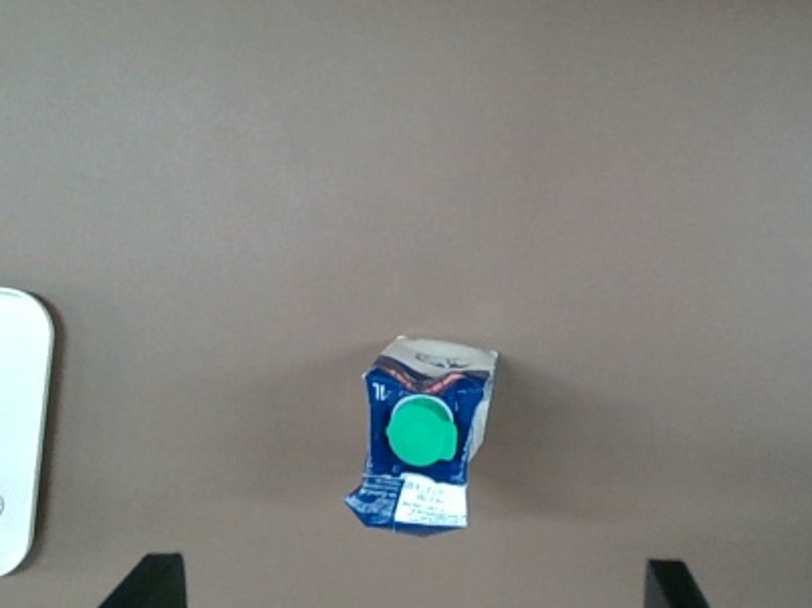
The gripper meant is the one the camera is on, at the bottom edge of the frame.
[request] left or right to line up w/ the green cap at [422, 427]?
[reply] Left, no doubt.
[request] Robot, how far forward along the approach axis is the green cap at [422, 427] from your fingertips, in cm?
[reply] Roughly 21.8 centimetres ahead of the tips.
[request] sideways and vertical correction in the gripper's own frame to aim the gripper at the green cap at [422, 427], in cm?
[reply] Go 1.3 centimetres to the left and 3.1 centimetres down.
